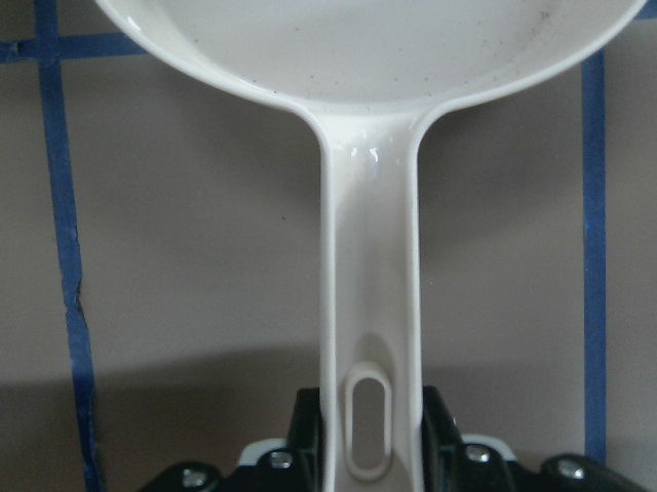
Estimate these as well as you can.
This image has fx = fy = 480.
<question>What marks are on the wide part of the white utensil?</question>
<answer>It has small dark specks scattered across it.</answer>
<question>I'm checking: the point at [378, 391] further than 200 millimetres from the camera? Return a boolean.</question>
<answer>false</answer>
<question>Camera-to-point at [290, 236] range? No need to be exact. Write numbers in words.</question>
<answer>two hundred sixteen millimetres</answer>
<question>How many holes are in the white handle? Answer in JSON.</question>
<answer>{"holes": 1}</answer>
<question>How big is the depth gap between the point at [75, 272] and the point at [301, 468]? No need to be exact. Write numbers in words.</question>
<answer>one hundred ten millimetres</answer>
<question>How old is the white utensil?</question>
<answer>Can't tell from the photo.</answer>
<question>Determine whether the spot at [370, 288] is positioned at a distance of less than 100 millimetres from the camera. Return a boolean.</question>
<answer>false</answer>
